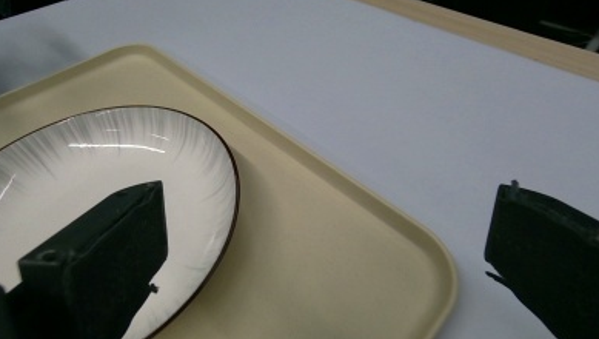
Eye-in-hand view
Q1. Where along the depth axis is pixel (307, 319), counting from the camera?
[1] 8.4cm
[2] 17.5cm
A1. 2

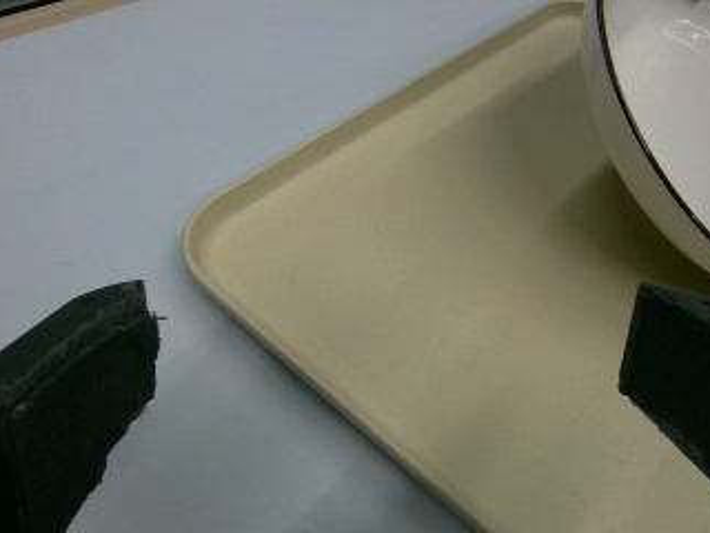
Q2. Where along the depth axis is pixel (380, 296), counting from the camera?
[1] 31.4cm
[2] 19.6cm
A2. 2

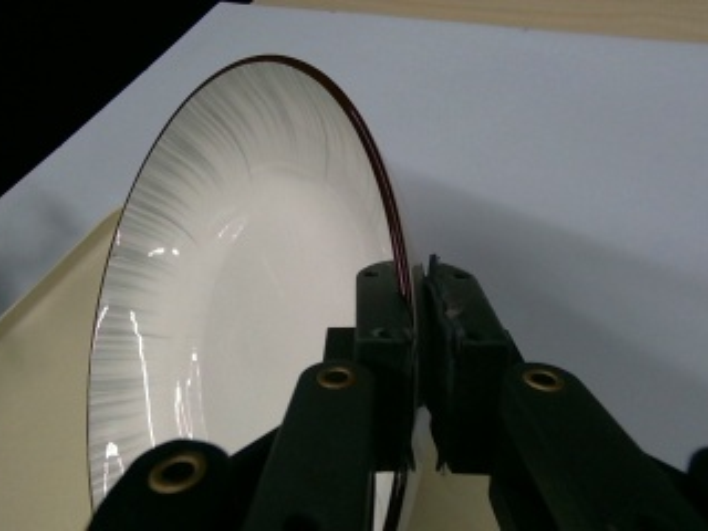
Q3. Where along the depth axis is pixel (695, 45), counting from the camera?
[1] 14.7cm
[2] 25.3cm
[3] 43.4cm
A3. 2

